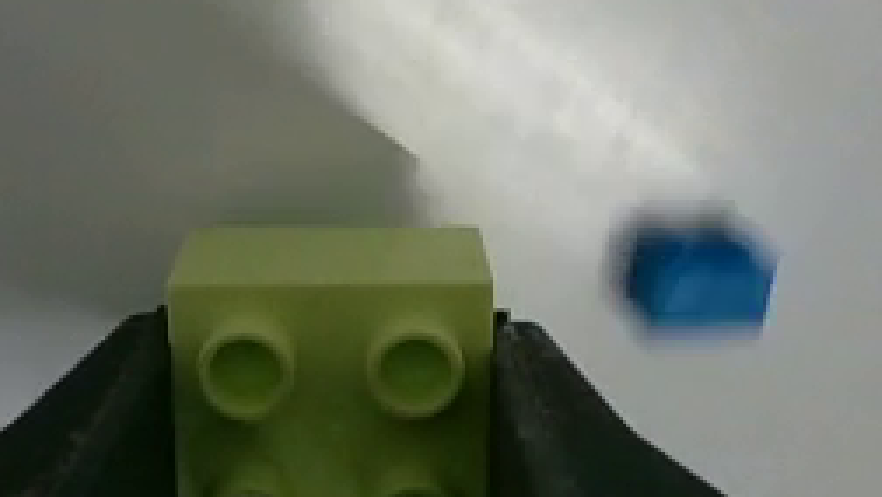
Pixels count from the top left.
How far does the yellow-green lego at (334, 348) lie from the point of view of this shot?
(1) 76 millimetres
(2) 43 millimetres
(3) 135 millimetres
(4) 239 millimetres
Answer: 3
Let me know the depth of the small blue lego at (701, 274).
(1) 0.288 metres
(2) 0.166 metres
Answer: 2
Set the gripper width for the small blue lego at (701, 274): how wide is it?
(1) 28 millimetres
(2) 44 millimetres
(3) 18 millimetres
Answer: 3
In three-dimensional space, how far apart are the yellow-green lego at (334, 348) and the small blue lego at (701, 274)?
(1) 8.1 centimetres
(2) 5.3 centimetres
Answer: 2
